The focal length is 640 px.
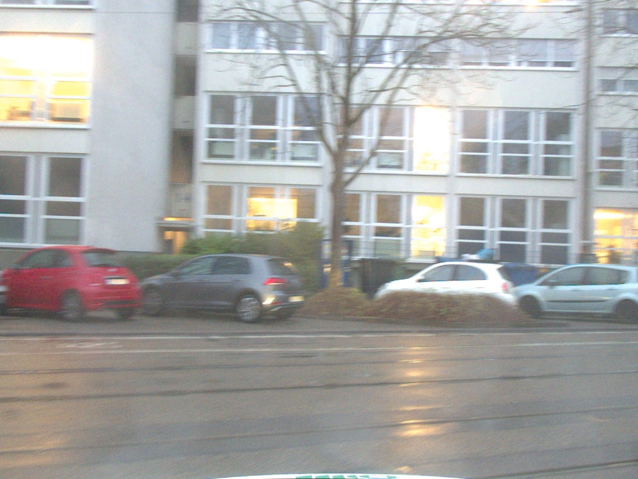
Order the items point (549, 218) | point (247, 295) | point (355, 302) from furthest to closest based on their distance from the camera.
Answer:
1. point (549, 218)
2. point (355, 302)
3. point (247, 295)

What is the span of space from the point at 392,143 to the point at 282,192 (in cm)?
862

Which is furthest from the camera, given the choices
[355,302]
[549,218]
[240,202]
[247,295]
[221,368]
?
[549,218]

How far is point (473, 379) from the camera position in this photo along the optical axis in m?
7.95

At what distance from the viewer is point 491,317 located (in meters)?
15.3

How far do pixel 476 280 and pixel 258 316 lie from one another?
20.7ft

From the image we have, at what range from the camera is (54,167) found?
2487 cm

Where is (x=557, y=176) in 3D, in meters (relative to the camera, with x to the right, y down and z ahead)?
(10.42, -2.63, 28.24)

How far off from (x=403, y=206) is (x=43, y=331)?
1966 centimetres

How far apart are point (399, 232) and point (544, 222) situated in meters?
8.76

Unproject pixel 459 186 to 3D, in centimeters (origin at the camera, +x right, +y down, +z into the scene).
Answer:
(619, -222, 2848)

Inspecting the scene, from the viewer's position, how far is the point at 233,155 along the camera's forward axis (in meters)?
27.6

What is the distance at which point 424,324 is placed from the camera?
14678 millimetres

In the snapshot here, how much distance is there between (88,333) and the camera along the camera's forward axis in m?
11.2

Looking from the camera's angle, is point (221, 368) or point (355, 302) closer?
point (221, 368)

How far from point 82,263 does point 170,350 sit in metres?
4.70

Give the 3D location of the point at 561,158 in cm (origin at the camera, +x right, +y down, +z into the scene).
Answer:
(1076, -344, 2864)

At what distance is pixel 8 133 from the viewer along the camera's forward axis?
20.7 meters

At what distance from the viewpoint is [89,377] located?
703 centimetres

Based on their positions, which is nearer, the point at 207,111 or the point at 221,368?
the point at 221,368

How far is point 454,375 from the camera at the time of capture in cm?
829

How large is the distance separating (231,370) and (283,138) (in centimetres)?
2033

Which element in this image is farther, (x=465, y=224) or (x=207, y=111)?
(x=465, y=224)
